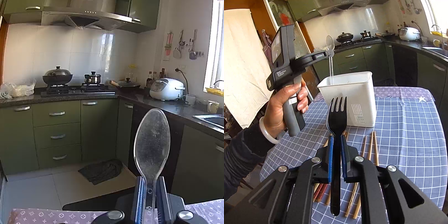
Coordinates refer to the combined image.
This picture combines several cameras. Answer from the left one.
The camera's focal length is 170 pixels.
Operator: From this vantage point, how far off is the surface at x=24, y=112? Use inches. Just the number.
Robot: 54.9
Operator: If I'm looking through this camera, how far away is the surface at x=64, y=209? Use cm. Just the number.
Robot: 118.1
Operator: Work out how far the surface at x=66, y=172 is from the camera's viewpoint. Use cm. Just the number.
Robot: 171.0
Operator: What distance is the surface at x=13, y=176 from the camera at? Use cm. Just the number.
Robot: 149.2
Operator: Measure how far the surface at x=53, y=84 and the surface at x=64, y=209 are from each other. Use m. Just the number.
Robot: 1.166
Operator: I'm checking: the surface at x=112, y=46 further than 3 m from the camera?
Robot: Nope.
